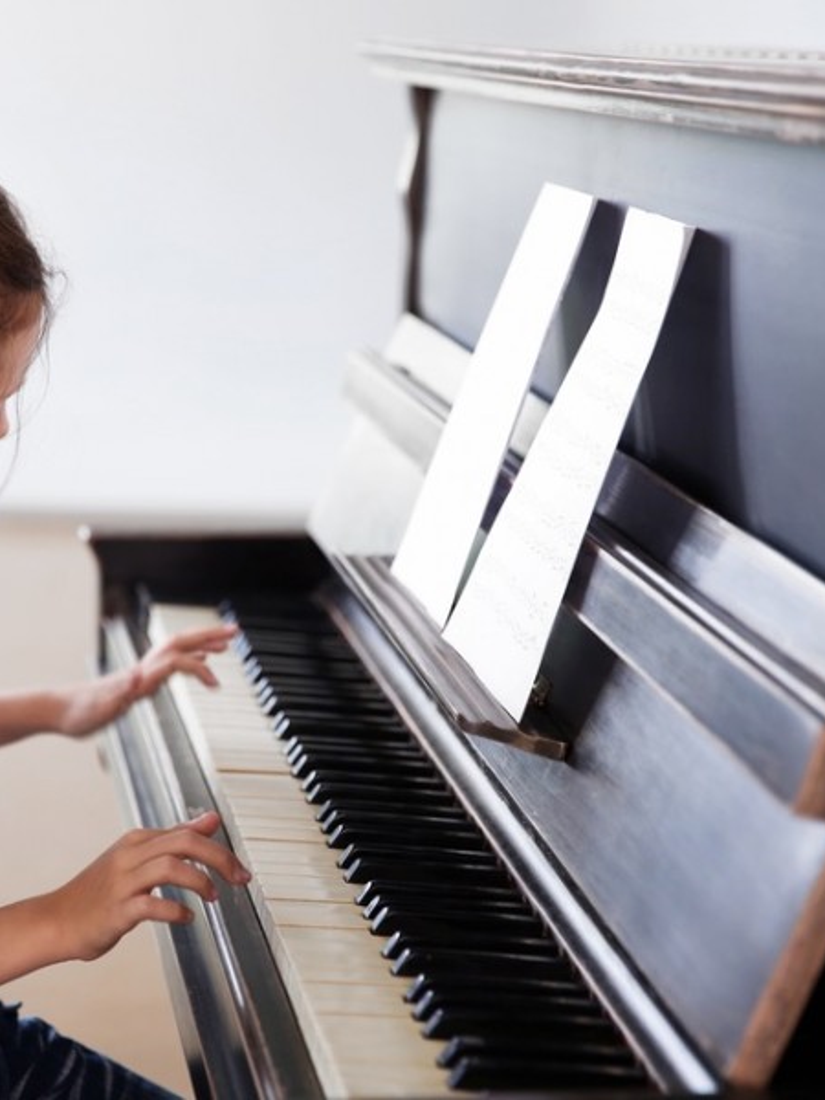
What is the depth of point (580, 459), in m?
1.324
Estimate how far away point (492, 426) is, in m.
1.543
